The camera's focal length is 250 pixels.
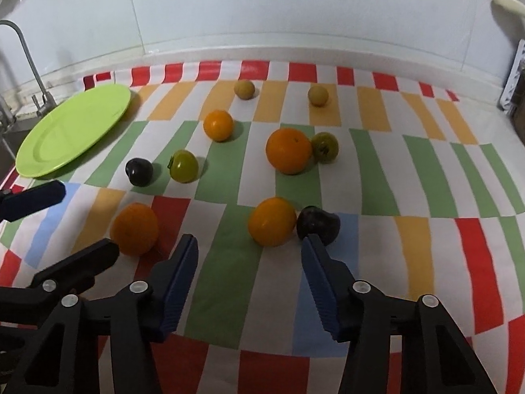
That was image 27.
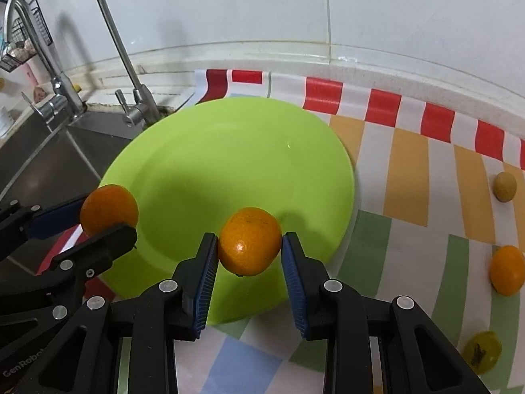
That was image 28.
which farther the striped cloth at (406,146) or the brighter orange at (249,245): the striped cloth
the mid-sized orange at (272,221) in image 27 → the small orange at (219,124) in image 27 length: 122 mm
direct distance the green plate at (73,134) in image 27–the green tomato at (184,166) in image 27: 233 mm
